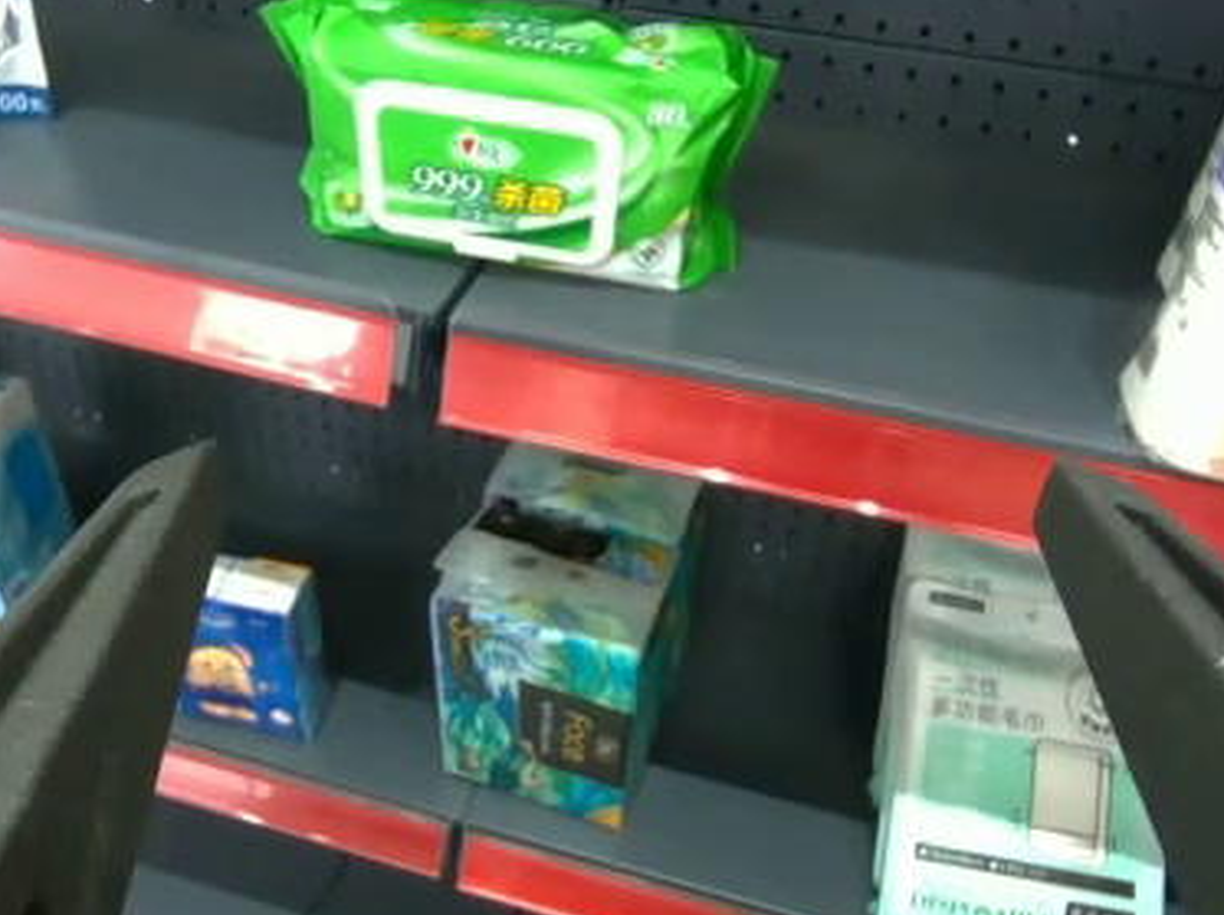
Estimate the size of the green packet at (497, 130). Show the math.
Real size ≈ 18.0 cm
Edge pixels: (310, 104), (729, 163)
Size in pixels = sqrt((729 - 310)^2 + (163 - 104)^2) = 423 px
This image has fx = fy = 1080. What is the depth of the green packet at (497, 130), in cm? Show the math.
Depth = focal length * real size / size in pixels = 1080 * 18.0 / 423 = 46.0 cm
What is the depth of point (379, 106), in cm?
44.4
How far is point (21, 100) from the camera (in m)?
0.571
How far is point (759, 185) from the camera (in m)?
0.579
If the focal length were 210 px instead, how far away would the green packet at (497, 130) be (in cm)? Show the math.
Depth = focal length * real size / size in pixels = 210 * 18.0 / 423 = 8.9 cm
